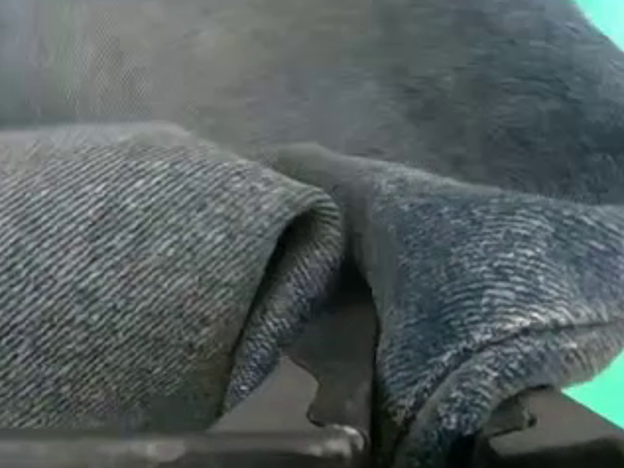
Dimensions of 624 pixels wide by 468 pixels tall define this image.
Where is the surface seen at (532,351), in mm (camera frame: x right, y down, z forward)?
(26, 14, 76)

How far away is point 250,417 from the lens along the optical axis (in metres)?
0.06

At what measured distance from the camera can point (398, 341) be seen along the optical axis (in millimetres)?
80

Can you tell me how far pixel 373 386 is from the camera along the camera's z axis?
0.07m

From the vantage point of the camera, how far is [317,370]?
7.4cm

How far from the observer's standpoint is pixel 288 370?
74mm

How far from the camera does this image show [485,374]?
0.07m

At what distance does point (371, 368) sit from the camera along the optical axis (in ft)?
0.25

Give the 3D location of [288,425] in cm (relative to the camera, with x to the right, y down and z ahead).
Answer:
(-0.2, 1.8, 6.2)

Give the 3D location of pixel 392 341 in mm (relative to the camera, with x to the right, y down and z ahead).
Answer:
(10, 14, 82)

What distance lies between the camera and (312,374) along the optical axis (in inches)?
2.85

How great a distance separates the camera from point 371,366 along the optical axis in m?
0.08
